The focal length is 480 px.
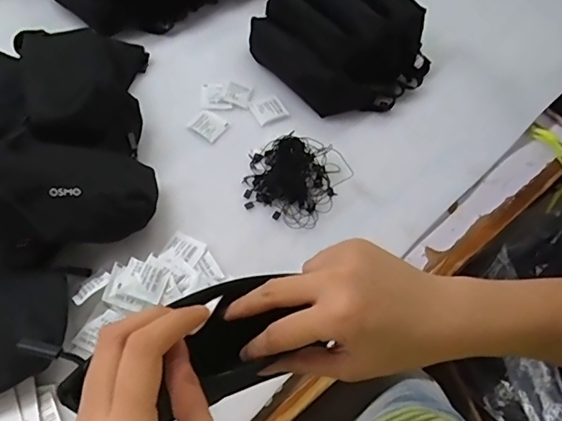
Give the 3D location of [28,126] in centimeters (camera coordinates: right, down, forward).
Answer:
(-24.3, -8.1, 44.7)

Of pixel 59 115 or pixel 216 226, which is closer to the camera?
pixel 59 115

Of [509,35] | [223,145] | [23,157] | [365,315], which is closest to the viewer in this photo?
[365,315]

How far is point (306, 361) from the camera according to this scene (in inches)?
11.26

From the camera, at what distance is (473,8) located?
0.948 metres

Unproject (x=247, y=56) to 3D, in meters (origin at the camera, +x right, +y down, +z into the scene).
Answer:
(-0.046, -0.211, 0.654)

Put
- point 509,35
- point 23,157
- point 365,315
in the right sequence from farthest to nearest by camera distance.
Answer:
point 509,35 → point 23,157 → point 365,315

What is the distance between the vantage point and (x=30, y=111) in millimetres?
464

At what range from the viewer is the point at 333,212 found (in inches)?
21.30

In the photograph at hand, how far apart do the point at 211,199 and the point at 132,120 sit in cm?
12.9

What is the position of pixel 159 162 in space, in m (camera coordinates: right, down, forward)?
(-0.142, -0.056, 0.550)

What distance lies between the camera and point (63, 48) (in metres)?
0.532

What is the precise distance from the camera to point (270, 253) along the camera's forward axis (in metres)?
0.511

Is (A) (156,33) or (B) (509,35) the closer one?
(A) (156,33)

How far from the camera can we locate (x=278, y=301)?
28.2cm

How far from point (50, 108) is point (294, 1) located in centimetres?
33.3

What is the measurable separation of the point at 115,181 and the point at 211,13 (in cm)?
35.9

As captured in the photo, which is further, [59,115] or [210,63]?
[210,63]

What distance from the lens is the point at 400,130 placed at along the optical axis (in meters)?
0.617

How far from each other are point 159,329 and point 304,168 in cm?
36.2

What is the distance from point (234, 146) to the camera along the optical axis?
22.80 inches

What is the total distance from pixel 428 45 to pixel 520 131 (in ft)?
0.548

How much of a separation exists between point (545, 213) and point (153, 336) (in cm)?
64.6
